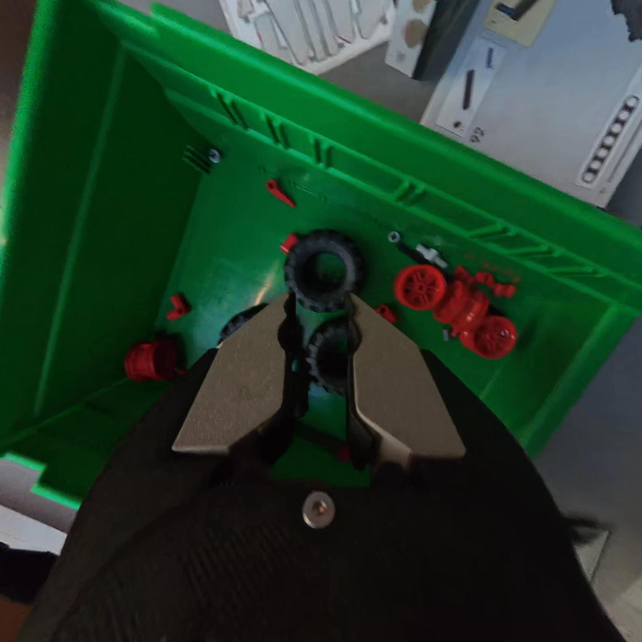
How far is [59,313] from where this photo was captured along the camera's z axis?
140 millimetres

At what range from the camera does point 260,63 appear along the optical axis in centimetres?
9.2

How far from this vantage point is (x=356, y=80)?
0.180m

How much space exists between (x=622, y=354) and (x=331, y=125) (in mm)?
268

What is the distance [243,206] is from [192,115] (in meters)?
0.058

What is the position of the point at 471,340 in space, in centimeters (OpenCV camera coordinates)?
(10.5, 1.3, 18.9)

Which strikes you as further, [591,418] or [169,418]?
[591,418]

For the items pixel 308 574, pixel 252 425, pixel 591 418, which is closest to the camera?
pixel 308 574

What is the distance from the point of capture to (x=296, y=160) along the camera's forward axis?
0.150 m

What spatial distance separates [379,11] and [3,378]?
0.296 m

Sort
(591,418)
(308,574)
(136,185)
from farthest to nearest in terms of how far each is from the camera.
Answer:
(591,418) → (136,185) → (308,574)

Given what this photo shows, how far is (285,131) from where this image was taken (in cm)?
12.6

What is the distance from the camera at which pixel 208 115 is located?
5.57 inches

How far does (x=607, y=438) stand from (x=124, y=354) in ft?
1.259

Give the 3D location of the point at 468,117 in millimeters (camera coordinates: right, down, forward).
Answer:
(97, -135, 179)

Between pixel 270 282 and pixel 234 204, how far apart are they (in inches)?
2.41

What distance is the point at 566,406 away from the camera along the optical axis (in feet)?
0.540

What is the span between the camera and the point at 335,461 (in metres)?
0.224

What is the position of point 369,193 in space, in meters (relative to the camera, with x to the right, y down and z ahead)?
(0.026, -0.070, 0.148)

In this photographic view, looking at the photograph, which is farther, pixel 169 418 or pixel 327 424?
pixel 327 424

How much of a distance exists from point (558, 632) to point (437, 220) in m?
0.149

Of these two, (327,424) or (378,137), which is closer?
(378,137)

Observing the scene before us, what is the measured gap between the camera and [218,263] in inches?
8.09
